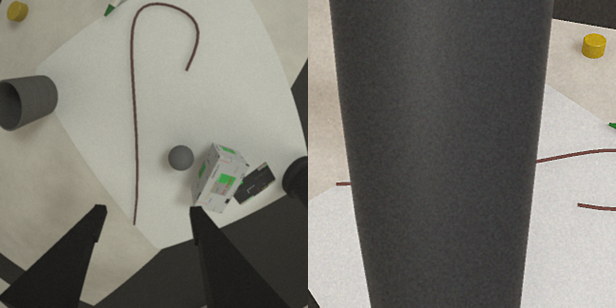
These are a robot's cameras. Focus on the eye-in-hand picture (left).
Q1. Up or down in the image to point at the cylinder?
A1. Up.

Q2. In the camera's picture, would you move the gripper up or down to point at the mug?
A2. Up.

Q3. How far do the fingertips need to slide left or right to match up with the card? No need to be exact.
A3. Right 18 cm.

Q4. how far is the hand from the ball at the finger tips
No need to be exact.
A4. 17 cm.

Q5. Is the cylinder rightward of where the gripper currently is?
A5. No.

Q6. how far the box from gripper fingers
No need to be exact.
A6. 18 cm.

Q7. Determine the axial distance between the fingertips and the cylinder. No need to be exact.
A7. 19 cm.

